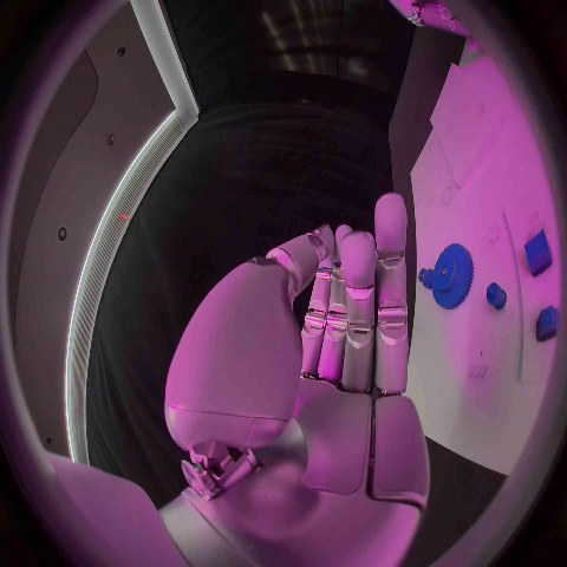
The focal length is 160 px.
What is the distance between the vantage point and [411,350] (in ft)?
0.599

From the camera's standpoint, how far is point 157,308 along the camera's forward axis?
649 millimetres

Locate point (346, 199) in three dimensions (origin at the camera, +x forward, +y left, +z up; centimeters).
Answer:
(60.6, -25.1, 28.3)

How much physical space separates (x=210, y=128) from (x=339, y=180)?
3.887ft

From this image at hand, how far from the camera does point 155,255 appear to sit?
2.444 feet

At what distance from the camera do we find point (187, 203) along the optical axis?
799 millimetres

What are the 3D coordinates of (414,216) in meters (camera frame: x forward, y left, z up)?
(0.239, -0.243, 0.103)

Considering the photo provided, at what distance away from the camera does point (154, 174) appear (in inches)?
39.46

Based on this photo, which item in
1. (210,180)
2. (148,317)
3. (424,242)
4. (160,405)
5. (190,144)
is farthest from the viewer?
(190,144)

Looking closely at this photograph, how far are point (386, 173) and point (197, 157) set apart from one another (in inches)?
47.17

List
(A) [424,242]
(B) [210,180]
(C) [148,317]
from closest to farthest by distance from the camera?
1. (A) [424,242]
2. (C) [148,317]
3. (B) [210,180]

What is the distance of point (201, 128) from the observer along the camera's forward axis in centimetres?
109.3

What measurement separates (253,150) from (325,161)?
422mm

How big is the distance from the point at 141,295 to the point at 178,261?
0.324 meters

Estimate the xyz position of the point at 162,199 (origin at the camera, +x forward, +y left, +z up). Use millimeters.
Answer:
(889, 879, 486)

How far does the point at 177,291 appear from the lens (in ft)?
2.132

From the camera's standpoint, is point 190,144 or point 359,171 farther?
point 190,144

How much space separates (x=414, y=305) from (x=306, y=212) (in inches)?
20.11

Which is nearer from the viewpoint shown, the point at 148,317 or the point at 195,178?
the point at 148,317

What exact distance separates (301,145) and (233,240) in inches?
21.12

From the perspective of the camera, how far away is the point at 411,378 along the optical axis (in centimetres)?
16.6

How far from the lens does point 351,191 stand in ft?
2.001
